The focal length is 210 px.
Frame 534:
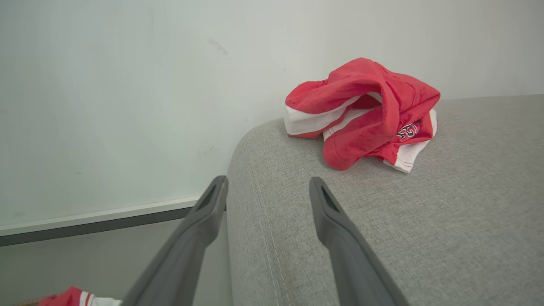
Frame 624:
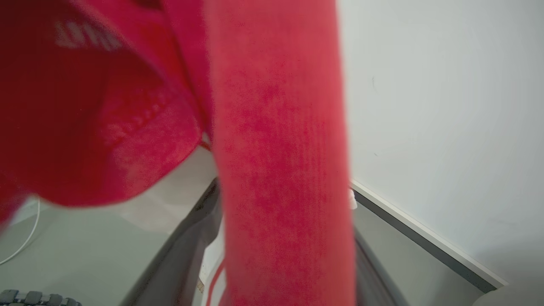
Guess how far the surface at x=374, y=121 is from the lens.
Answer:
It's about 0.551m away.
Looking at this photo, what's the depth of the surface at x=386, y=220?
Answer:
0.630m from the camera.
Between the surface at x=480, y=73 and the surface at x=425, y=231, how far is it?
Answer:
Close to 0.428m.
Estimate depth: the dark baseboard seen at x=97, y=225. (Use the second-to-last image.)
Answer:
Roughly 0.549m from the viewpoint.
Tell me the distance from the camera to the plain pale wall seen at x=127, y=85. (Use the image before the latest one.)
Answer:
About 0.390m from the camera.
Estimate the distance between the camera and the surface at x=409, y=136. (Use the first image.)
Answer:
It's 0.206m away.
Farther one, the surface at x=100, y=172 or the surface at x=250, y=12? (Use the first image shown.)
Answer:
The surface at x=100, y=172 is further.
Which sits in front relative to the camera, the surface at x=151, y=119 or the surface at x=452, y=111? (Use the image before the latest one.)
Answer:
The surface at x=452, y=111 is closest.
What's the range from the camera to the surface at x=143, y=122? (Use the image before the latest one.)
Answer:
Approximately 0.437m.
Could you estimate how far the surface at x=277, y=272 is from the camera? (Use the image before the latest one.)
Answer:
Looks like 0.155m.
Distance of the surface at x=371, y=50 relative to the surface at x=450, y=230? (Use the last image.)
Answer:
Looks like 0.495m.
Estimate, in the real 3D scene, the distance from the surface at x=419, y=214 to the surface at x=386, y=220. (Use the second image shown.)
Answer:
approx 0.092m
